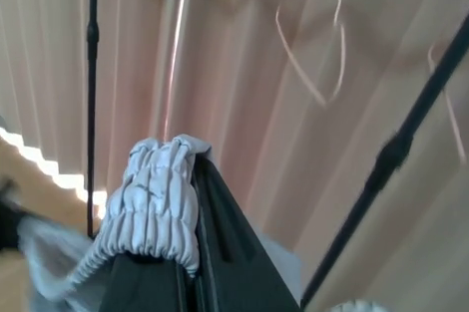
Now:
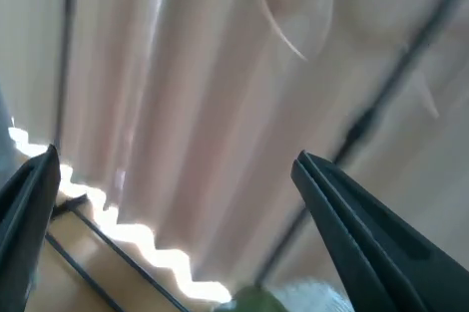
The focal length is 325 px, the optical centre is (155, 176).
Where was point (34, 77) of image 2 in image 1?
[64, 114]
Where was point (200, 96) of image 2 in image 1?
[225, 122]
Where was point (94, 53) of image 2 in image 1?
[119, 89]
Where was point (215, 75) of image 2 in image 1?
[238, 102]
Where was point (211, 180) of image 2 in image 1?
[243, 202]
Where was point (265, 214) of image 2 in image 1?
[302, 233]
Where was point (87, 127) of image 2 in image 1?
[117, 157]
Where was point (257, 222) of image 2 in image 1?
[294, 241]
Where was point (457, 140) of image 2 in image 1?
out of view
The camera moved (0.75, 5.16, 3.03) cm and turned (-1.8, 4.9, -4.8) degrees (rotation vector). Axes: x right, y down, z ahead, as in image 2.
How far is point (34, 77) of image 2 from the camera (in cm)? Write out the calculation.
In image 1: (64, 114)
Lens distortion: small
Without the rotation = (64, 114) rotated by (1.8, -4.9, 4.8) degrees = (39, 93)
Disparity in y = 93 − 77 = 16 px
Pixels from centre = 93 − 176 = -83 px
Depth = (focal length × move down − pixels from centre × move ahead) ÷ disparity = (325 × 5.16 − (-83) × 3.03) ÷ 16 = (1677 − (-251.49)) ÷ 16 = 1928.49 ÷ 16 = 120.5 cm
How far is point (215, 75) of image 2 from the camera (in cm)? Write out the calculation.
In image 1: (238, 102)
Lens distortion: small
Without the rotation = (238, 102) rotated by (1.8, -4.9, 4.8) degrees = (216, 99)
Disparity in y = 99 − 75 = 24 px
Pixels from centre = 99 − 176 = -77 px
Depth = (focal length × move down − pixels from centre × move ahead) ÷ disparity = (325 × 5.16 − (-77) × 3.03) ÷ 24 = (1677 − (-233.31)) ÷ 24 = 1910.31 ÷ 24 = 79.6 cm
